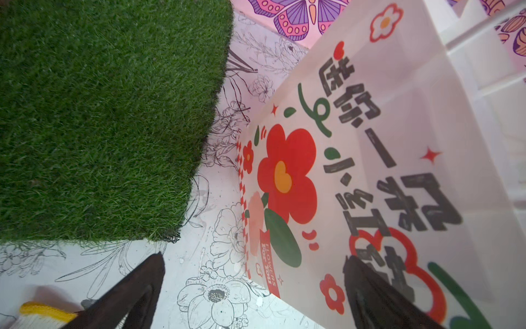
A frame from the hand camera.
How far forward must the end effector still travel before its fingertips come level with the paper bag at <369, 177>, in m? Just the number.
0.032
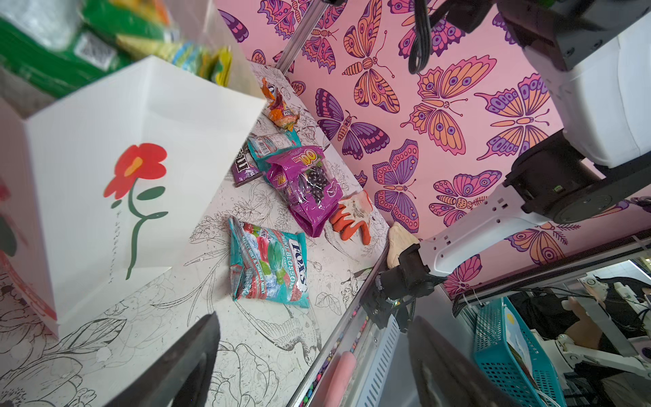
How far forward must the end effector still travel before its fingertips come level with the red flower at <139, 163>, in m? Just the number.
0.061
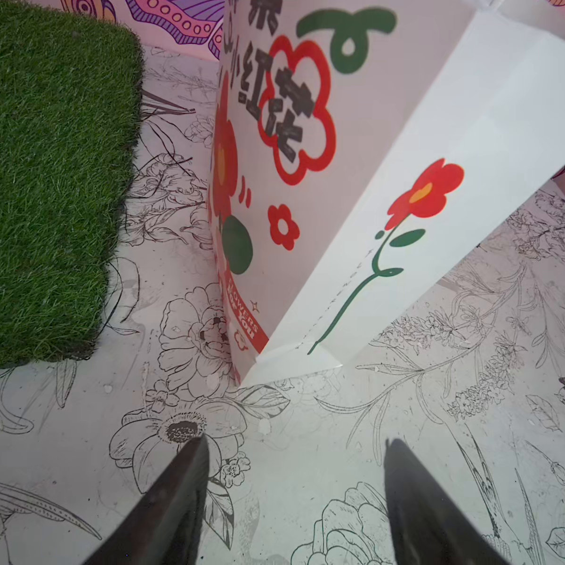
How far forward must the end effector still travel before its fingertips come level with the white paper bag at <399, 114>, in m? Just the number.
0.042
